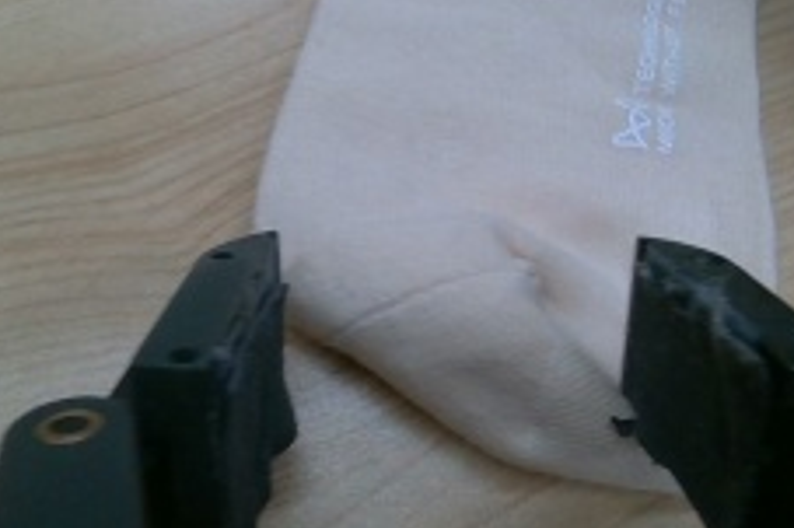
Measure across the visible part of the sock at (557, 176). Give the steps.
Physical size ≈ 8.8 cm
Opposite edges: (264, 176), (764, 176)
Size in pixels = 764 − 264 = 500 px
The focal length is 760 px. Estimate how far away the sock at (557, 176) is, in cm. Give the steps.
Depth = focal length × physical size ÷ size in pixels = 760 × 8.8 ÷ 500 = 13.4 cm
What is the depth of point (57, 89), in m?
0.131
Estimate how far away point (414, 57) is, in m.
0.138
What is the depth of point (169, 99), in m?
0.132
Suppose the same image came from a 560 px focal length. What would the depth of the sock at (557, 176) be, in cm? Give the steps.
Depth = focal length × physical size ÷ size in pixels = 560 × 8.8 ÷ 500 = 9.9 cm
